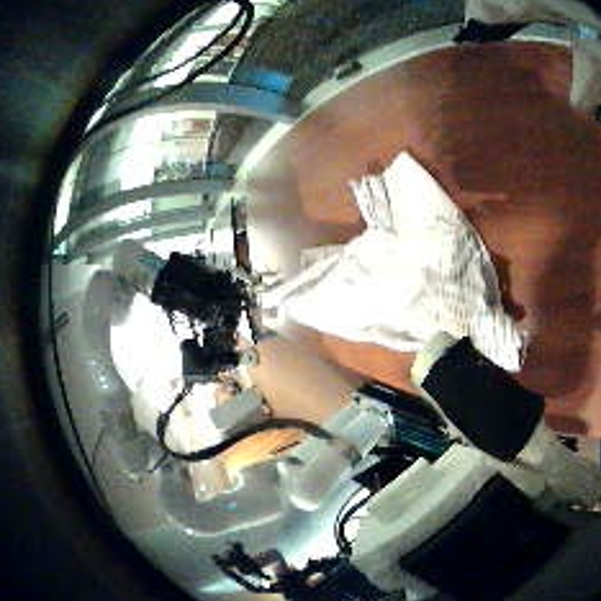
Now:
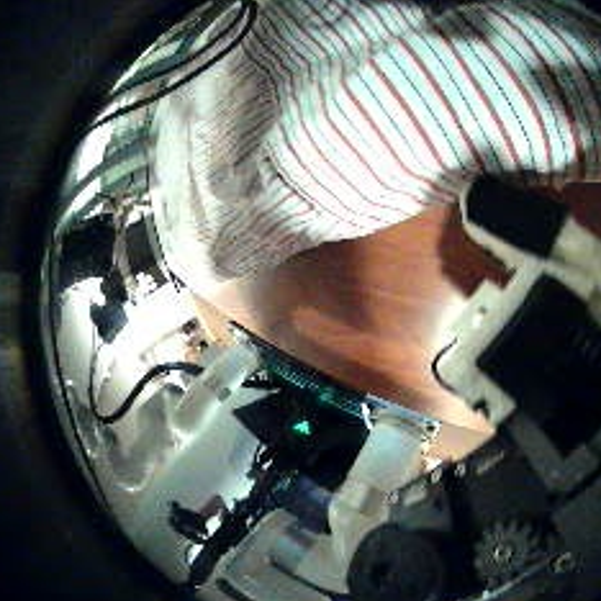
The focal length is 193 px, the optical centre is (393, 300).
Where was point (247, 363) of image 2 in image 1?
[379, 428]
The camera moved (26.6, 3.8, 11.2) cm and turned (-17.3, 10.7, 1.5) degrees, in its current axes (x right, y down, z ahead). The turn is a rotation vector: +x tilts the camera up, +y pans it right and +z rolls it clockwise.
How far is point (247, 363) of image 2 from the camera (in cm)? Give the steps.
Match in image 1: (379, 428)
Lens distortion: too large to triangulate
Depth by eye ≈ 43.0 cm
